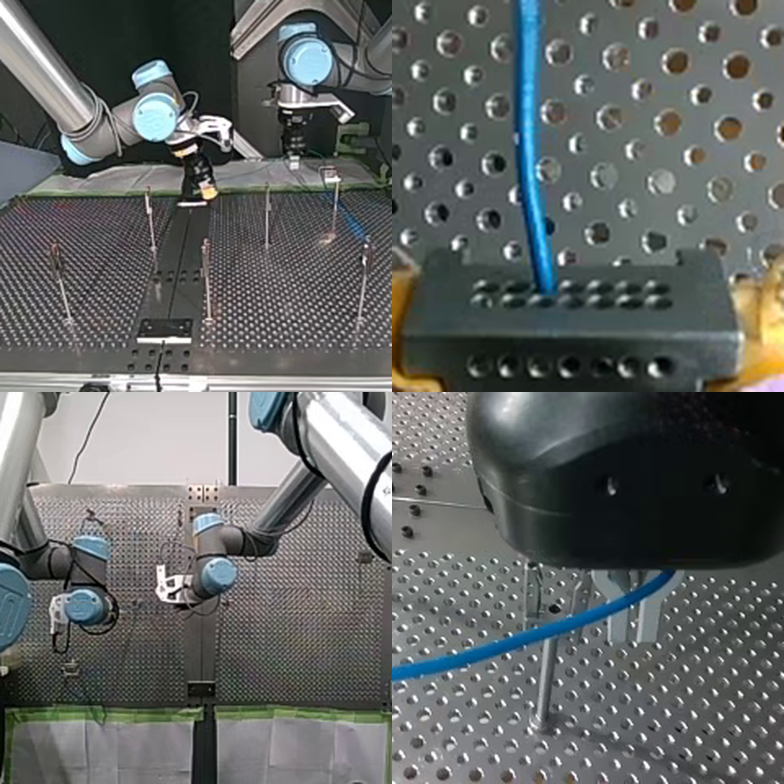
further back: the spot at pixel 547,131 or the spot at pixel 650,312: the spot at pixel 547,131
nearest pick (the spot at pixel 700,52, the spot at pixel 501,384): the spot at pixel 501,384
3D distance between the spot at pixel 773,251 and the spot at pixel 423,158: 12.7 centimeters
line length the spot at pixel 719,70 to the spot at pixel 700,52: 0.8 centimeters
